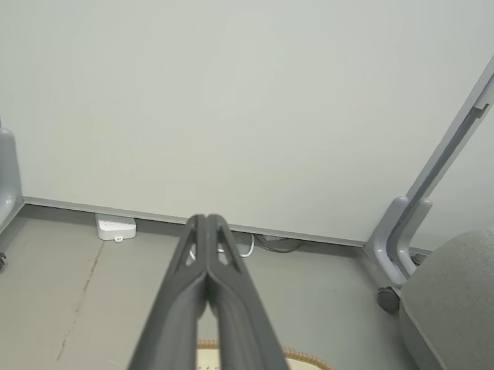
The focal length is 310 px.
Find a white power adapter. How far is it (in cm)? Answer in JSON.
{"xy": [114, 226], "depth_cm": 79.0}
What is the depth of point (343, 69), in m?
0.61
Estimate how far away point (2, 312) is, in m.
0.57
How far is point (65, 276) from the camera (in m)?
0.67
